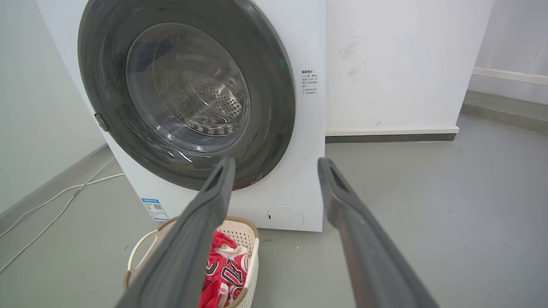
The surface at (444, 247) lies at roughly 59.8 cm from the camera.
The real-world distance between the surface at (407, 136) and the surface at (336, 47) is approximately 57.6 cm.
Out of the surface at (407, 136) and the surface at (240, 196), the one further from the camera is the surface at (407, 136).
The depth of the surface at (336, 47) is 89.9 cm.
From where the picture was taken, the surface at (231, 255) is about 60.2 cm away.
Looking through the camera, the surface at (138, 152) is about 55.7 cm away.
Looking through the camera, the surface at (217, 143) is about 56.4 cm away.
